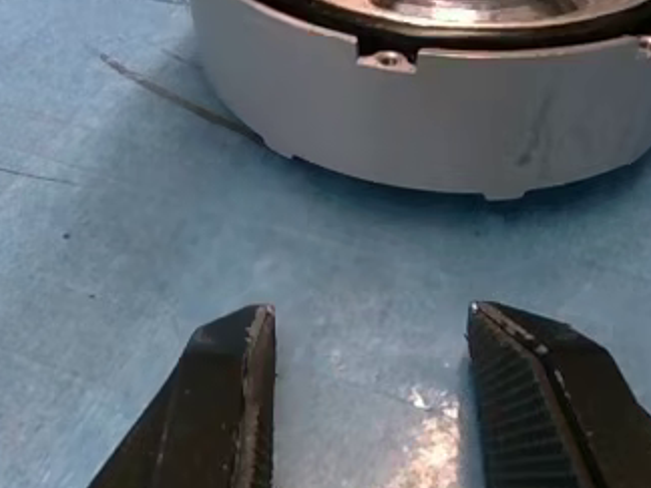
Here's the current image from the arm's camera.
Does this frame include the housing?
yes

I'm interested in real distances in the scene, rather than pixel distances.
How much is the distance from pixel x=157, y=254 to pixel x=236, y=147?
2.7 cm

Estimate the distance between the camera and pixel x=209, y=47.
12.4 cm

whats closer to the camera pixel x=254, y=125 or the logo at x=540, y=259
not in frame

